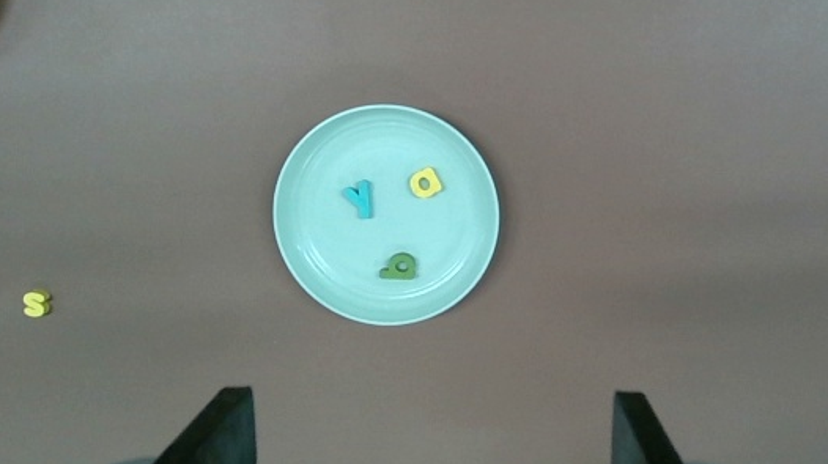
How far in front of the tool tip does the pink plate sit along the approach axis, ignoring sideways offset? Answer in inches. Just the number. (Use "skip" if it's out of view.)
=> skip
How far should you strafe to line up with the green plate at pixel (320,252)? Answer in inches. Just the number. Count right as positive. (Use "skip" if it's out of view.)
=> -5.2
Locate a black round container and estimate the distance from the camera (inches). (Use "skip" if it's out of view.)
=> skip
